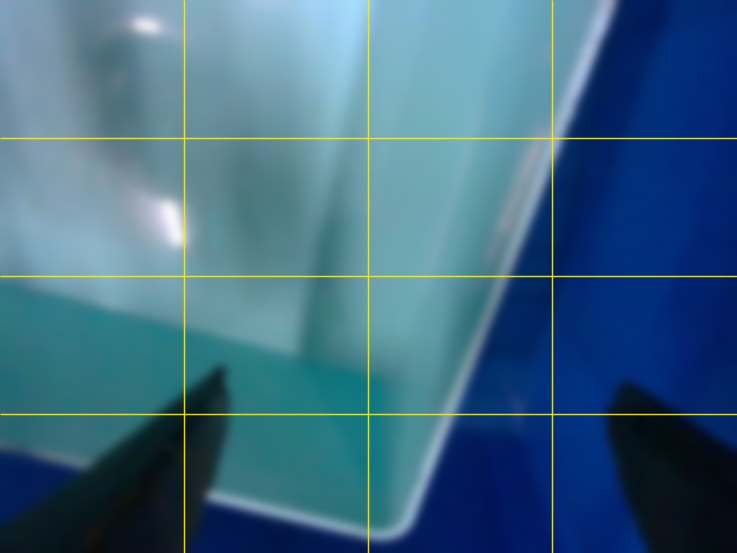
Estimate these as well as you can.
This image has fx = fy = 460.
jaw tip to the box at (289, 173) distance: 154 millimeters
